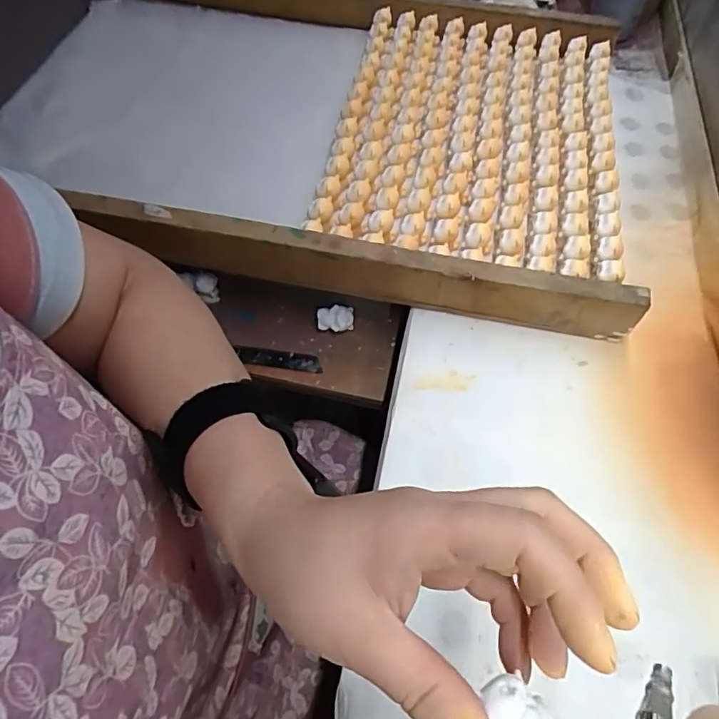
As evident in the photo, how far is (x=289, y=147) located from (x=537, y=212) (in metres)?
0.261

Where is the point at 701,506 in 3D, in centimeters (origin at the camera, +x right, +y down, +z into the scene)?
(21.9, 9.4, 33.5)

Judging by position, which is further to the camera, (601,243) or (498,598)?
(601,243)

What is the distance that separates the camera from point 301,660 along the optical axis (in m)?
0.425

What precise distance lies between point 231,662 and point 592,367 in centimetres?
32.6

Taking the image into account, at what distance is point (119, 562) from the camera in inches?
8.32

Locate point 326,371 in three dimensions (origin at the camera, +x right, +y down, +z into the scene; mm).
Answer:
(-28, 11, 449)

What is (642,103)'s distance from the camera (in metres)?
0.566

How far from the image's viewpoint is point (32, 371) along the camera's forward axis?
0.630 feet

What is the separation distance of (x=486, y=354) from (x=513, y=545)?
260mm

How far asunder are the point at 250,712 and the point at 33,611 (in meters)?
0.244

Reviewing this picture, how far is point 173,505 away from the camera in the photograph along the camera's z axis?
0.949 ft

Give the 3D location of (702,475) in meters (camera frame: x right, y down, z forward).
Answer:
(0.228, 0.077, 0.348)

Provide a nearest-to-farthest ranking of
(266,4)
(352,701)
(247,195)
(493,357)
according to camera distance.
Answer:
(352,701), (493,357), (247,195), (266,4)

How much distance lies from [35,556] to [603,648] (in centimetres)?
18.2

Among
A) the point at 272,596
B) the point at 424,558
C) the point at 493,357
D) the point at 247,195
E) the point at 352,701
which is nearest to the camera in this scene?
the point at 424,558

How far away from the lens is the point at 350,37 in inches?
23.79

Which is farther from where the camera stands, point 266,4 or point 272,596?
point 266,4

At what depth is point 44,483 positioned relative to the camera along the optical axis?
0.185 m

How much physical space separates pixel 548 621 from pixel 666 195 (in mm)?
465

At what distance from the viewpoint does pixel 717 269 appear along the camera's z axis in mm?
419

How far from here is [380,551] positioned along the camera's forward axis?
0.168 metres
